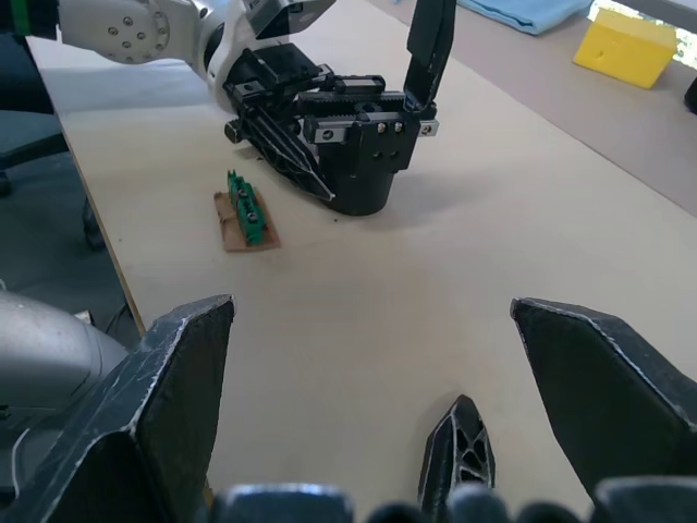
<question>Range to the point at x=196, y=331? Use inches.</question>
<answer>3.1in</answer>
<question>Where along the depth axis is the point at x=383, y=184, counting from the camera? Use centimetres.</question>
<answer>25.1cm</answer>
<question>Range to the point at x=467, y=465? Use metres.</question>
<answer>0.159m</answer>
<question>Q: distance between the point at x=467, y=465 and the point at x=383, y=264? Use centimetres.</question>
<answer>11.1cm</answer>
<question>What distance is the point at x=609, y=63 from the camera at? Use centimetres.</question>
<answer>46.7cm</answer>
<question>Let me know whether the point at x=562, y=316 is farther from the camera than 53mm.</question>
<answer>yep</answer>
